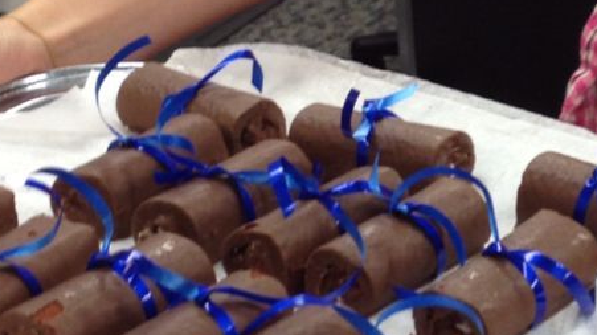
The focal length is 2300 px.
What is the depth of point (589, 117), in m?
0.976
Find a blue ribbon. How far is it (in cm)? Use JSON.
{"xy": [506, 253], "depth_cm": 87.2}
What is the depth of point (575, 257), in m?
0.870
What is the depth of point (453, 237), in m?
0.900
